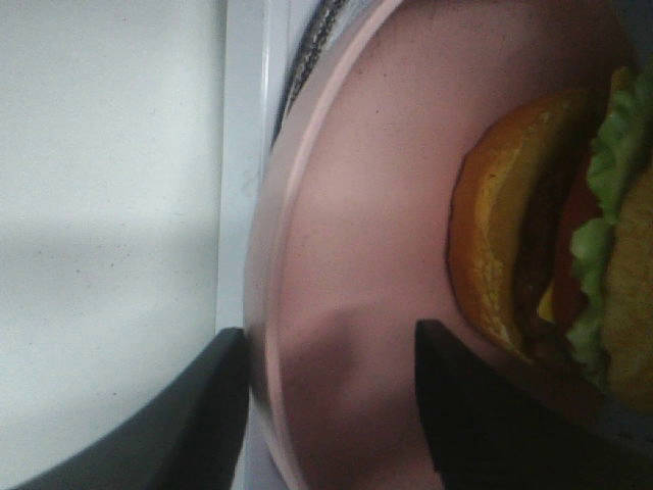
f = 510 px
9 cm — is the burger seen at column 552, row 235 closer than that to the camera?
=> no
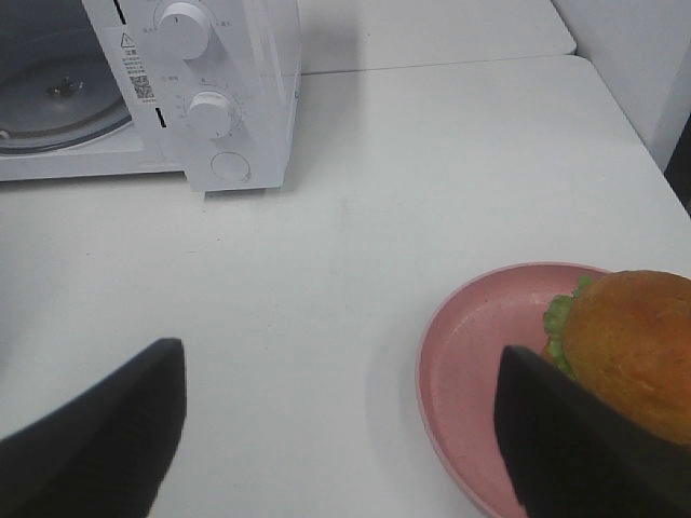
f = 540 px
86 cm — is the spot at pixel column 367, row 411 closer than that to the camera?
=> yes
